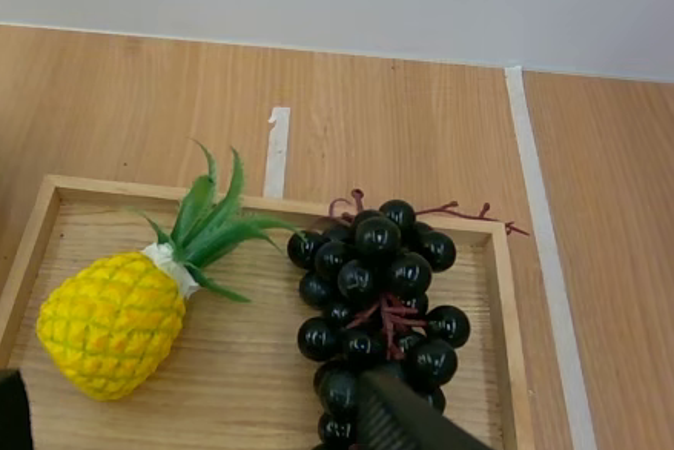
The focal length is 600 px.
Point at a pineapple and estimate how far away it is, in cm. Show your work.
Position in the image: (111, 321)
Edges: (66, 377), (240, 209)
Apparent size = √((240 - 66)² + (377 - 209)²) = 242 px
Actual size ≈ 10.9 cm
Depth = focal length · actual size / apparent size = 600 · 10.9 / 242 = 27.0 cm
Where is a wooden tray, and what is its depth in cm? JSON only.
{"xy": [217, 430], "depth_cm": 28.5}
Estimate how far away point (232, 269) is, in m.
0.330
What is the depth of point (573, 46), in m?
0.414
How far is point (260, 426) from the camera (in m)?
0.287
